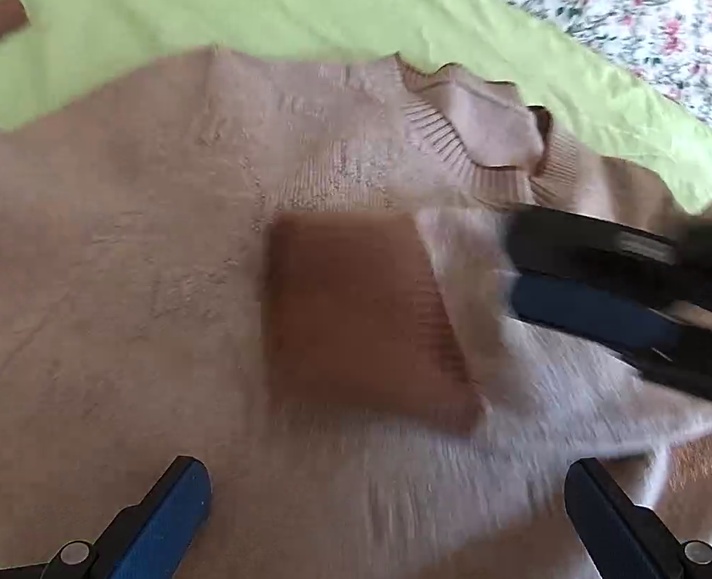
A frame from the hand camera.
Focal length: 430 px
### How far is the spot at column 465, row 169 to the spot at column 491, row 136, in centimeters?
5.0 centimeters.

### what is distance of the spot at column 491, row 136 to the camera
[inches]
10.3 inches.

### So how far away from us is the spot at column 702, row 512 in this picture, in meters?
0.154 meters.

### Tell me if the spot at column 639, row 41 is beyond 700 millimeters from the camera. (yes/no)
No.

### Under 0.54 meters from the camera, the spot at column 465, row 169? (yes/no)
Yes.

